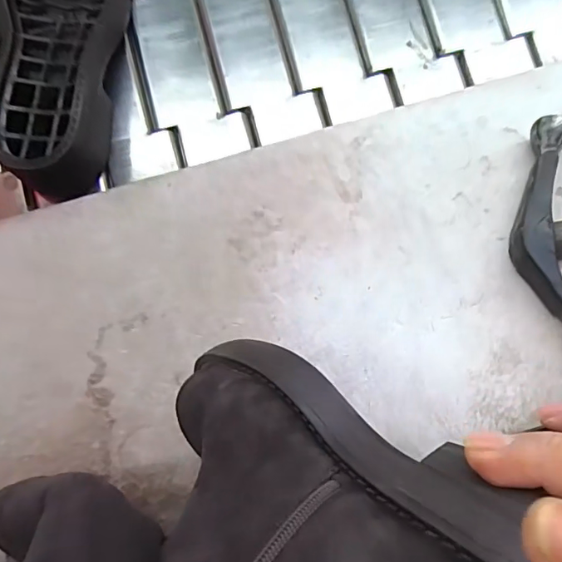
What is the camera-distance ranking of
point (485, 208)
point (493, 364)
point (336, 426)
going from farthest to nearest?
point (485, 208) → point (493, 364) → point (336, 426)

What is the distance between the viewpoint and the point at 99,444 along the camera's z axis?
31.8cm

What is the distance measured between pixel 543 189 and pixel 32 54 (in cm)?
41.3

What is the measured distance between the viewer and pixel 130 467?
0.310 metres

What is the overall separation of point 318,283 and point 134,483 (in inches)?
7.23

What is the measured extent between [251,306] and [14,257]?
0.170 metres

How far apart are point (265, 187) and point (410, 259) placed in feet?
0.381

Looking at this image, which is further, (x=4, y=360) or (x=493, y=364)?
(x=4, y=360)

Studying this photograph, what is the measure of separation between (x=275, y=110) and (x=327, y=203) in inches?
5.13

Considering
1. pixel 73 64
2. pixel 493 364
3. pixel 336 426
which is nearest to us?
pixel 336 426

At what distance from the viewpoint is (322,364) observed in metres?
0.321

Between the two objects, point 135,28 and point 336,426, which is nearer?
point 336,426

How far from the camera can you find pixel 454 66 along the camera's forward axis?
434mm

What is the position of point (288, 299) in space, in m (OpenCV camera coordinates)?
(0.008, 0.016, 0.337)

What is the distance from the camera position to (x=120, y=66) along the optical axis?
1.559 ft

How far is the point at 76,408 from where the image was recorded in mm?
326

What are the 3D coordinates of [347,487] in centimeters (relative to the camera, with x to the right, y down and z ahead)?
(2.4, 7.6, 15.7)

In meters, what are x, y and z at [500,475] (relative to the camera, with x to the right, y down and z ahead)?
(0.067, 0.059, 0.124)

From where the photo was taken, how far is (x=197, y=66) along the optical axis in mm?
469

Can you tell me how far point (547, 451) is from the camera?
117 mm

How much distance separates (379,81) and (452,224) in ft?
0.550

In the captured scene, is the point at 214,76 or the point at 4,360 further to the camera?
the point at 214,76

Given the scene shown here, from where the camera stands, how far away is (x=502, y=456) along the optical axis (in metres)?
0.125
